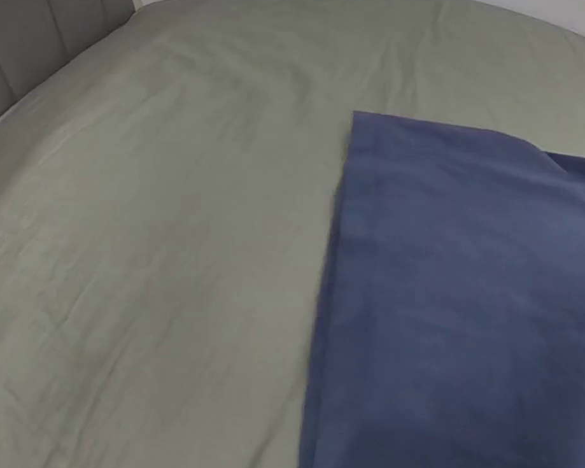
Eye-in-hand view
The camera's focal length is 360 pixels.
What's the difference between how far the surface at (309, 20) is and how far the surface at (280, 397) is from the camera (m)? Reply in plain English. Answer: The depth offset of the surface at (309, 20) relative to the surface at (280, 397) is 0.343 metres.
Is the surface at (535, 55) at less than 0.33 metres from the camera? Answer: No
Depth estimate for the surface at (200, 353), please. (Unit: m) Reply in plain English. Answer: Seen from the camera, the surface at (200, 353) lies at a depth of 0.159 metres.
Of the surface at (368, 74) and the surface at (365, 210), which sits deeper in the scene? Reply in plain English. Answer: For the surface at (368, 74) versus the surface at (365, 210), the deeper object is the surface at (368, 74).
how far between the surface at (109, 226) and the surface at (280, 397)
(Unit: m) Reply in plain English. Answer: From the surface at (109, 226) to the surface at (280, 397) it is 0.160 metres.
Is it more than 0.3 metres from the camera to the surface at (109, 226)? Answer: No
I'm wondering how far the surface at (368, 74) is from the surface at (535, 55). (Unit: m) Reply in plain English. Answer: The real-world distance between the surface at (535, 55) and the surface at (368, 74) is approximately 0.323 metres.
